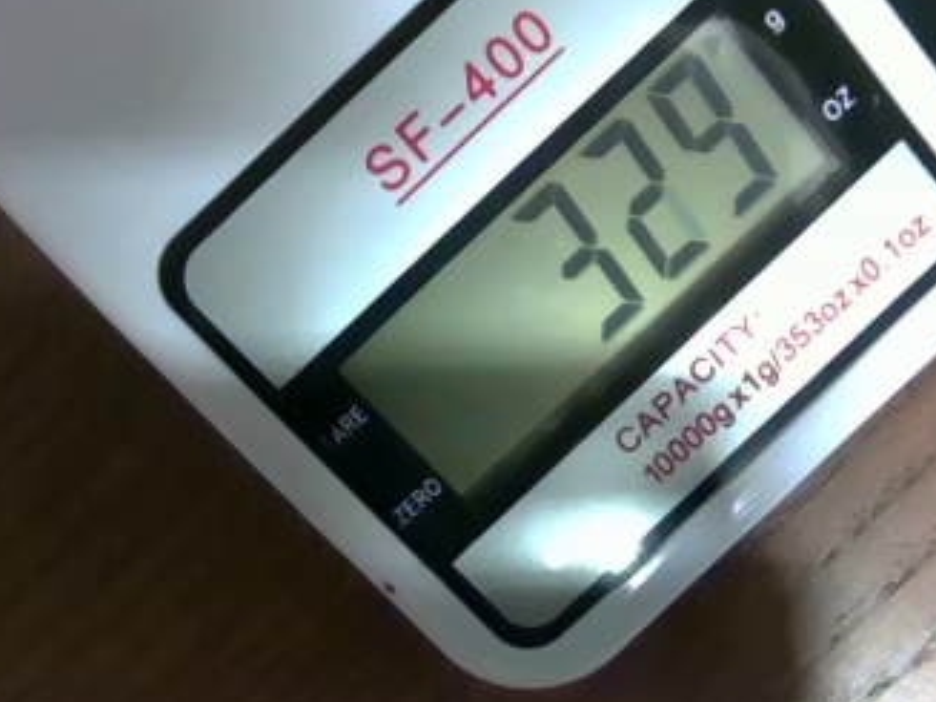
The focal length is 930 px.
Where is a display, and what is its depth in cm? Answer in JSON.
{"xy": [702, 159], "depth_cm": 9.5}
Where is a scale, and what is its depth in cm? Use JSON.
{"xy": [539, 230], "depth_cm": 9.4}
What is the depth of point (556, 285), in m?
0.095
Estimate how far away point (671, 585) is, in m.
0.101
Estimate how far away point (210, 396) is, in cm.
9.2
